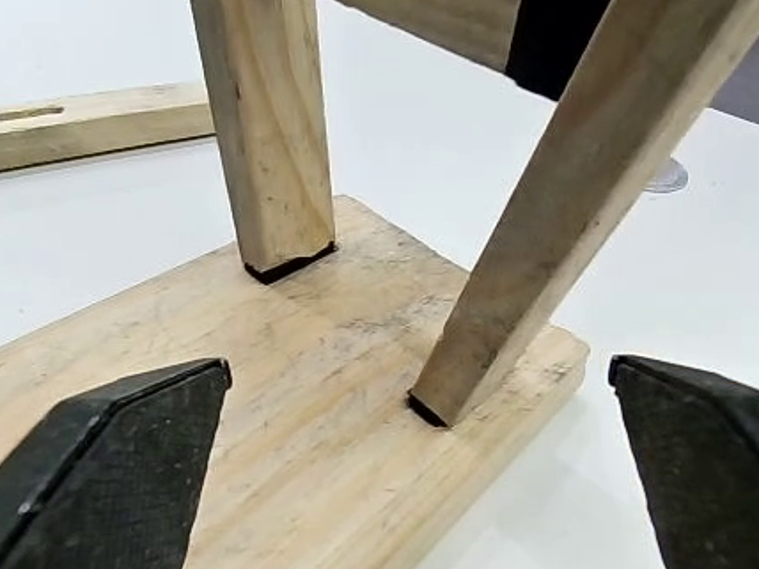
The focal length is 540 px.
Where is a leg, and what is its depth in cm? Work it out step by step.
Location: (258, 36)
Endpoints: (208, 82), (318, 62)
Apparent span = √((318 - 208)² + (82 - 62)²) = 112 px
Real span ≈ 3.6 cm
Distance from the camera = focal length × real span / apparent span = 540 × 3.6 / 112 = 17.4 cm
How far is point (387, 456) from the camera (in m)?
0.161
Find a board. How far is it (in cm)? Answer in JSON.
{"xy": [332, 484], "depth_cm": 15.3}
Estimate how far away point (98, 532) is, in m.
0.062
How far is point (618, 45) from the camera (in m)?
0.095
